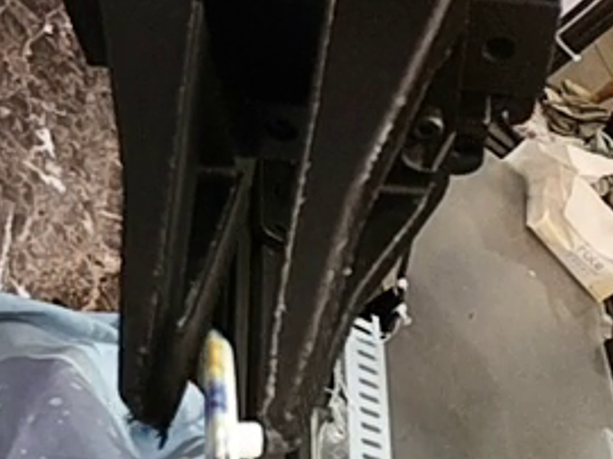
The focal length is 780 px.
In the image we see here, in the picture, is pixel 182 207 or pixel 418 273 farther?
pixel 418 273

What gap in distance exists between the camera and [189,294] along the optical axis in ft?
0.366

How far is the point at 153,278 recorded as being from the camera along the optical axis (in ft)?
0.354

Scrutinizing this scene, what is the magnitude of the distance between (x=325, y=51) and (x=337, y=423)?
1.272 feet

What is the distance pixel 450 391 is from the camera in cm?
57.7

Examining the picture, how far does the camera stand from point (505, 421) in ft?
1.994

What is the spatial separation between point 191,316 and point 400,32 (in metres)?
0.051

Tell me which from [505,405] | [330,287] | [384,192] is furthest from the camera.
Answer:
[505,405]

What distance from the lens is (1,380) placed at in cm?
20.4

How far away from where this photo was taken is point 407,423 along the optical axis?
52.0cm

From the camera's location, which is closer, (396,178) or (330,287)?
(330,287)

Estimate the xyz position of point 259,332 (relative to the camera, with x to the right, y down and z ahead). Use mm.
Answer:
(-7, 16, 117)

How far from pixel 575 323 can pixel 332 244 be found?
754 mm

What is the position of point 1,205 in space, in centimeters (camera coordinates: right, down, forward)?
(-15.8, -1.1, 38.3)

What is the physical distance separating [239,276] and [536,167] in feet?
2.653

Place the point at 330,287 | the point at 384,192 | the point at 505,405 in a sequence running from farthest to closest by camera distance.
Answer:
the point at 505,405
the point at 384,192
the point at 330,287

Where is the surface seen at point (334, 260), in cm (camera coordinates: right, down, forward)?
(0.4, 0.4, 10.9)

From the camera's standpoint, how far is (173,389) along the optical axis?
11.0 cm

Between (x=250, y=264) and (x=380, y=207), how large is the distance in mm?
39

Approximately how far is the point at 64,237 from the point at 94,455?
0.806ft

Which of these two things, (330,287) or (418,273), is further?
(418,273)

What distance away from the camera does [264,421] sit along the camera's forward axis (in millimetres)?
108

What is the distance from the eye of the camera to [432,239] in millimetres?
673
